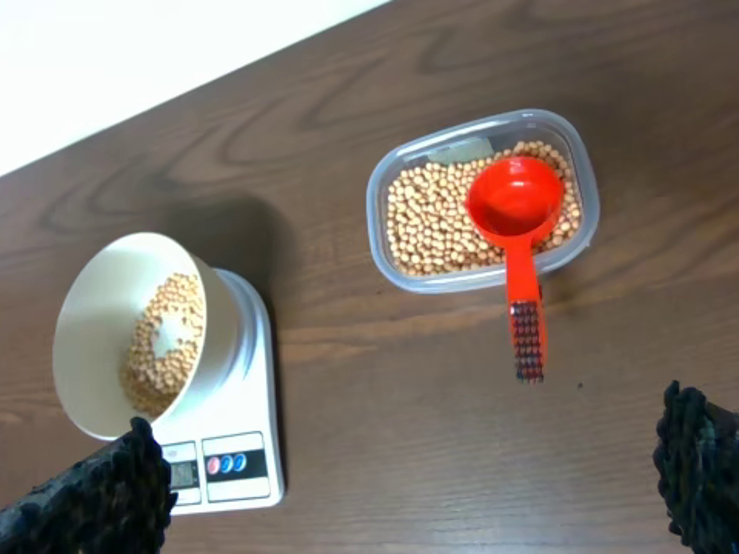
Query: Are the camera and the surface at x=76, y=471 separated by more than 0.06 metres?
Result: yes
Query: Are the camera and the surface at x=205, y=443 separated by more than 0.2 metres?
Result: yes
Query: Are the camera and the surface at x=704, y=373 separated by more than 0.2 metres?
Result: yes
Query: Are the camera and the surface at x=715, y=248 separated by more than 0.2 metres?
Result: yes
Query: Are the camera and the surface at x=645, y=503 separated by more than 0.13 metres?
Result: yes
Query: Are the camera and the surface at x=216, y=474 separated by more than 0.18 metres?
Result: yes
